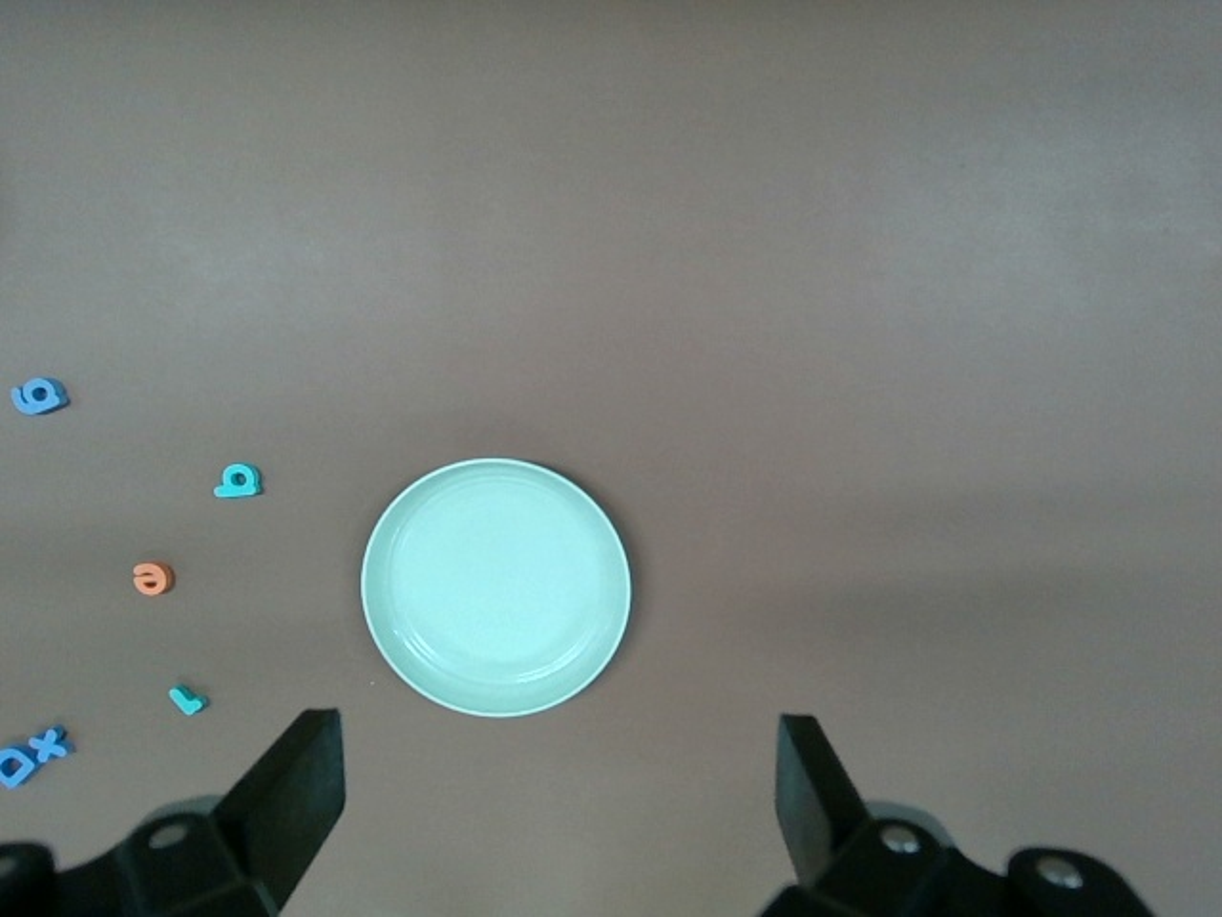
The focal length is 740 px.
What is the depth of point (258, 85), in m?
0.52
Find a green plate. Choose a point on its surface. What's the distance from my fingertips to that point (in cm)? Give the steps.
Where the fingertips would meet: at (567, 730), depth: about 16.4 cm
Green plate: at (497, 585), depth: about 56.6 cm
Forward = object depth - fingertip depth = 56.6 - 16.4 = 40.2 cm
Right of the fingertips: about -8.0 cm
Down from the fingertips: about 3.5 cm
Total distance = sqrt(forward^2 + right^2 + down^2) = sqrt(40.2^2 + (-8.0)^2 + 3.5^2) = 41.1 cm
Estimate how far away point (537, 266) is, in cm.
53.5
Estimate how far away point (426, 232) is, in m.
0.53
